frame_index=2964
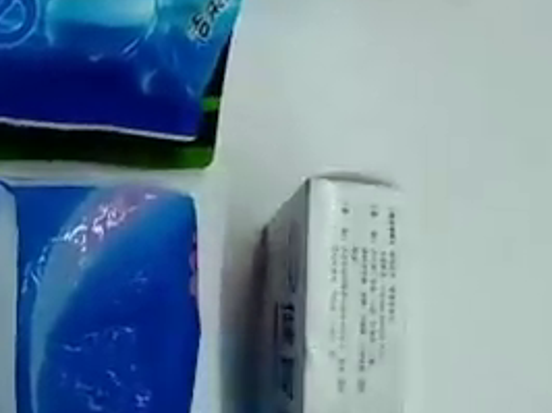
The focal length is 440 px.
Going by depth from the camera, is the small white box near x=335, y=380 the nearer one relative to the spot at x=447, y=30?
Yes
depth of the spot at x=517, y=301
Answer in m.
0.187
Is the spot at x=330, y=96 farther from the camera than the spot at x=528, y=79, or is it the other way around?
spot at x=528, y=79
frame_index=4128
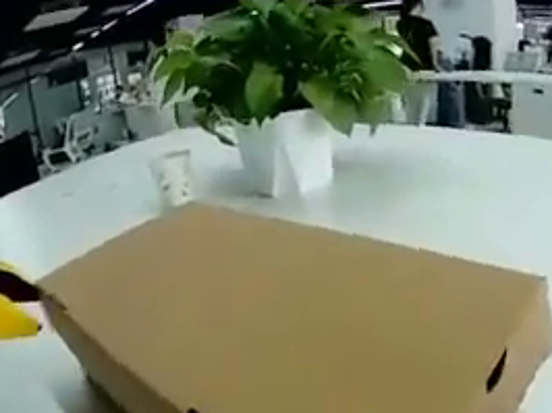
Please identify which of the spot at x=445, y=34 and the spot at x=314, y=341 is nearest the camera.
spot at x=314, y=341
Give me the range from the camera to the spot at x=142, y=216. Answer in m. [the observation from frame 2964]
0.110
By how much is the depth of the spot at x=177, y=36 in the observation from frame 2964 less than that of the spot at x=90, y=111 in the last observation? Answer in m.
5.438
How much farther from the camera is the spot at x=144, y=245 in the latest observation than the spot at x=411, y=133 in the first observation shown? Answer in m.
0.094
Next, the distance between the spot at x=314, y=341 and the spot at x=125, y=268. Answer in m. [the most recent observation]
0.145
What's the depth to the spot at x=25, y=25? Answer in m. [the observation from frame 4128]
5.186
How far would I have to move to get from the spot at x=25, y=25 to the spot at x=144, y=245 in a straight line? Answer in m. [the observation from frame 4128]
6.622
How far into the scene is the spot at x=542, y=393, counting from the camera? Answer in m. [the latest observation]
0.216
